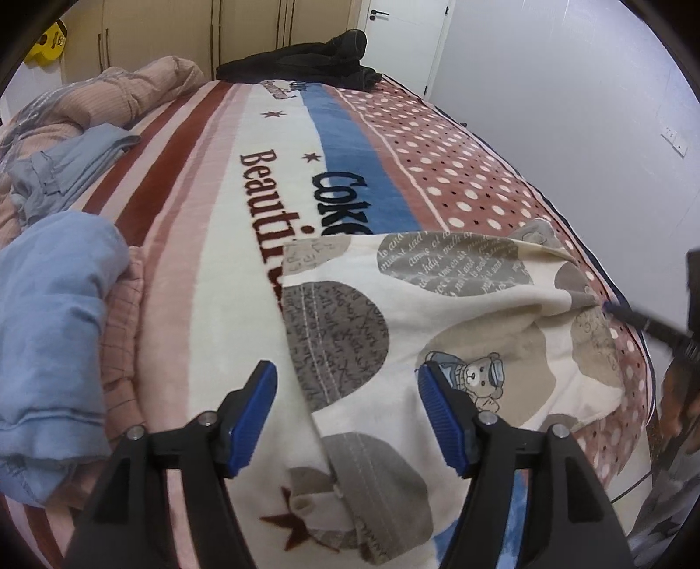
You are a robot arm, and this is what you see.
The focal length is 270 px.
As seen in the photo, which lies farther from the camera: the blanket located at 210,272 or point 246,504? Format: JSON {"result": "blanket located at 210,272"}
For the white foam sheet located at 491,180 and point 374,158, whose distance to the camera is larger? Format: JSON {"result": null}
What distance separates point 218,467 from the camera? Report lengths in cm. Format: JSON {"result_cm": 5.7}
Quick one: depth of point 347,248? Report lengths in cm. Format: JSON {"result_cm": 18.1}
